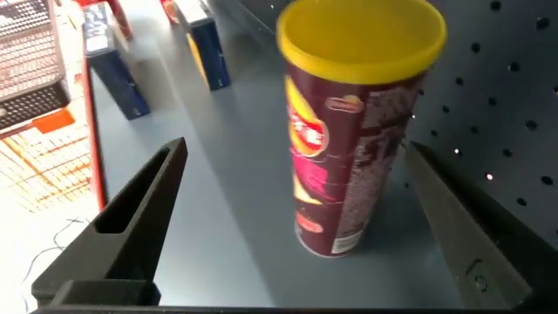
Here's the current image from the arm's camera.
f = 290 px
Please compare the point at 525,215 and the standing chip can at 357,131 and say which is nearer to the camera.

standing chip can at 357,131

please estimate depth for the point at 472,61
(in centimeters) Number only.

19.1

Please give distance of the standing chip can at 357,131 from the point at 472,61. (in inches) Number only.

4.3

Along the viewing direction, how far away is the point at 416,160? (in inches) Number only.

4.4

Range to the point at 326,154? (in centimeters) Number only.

16.9

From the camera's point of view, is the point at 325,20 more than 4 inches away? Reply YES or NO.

YES

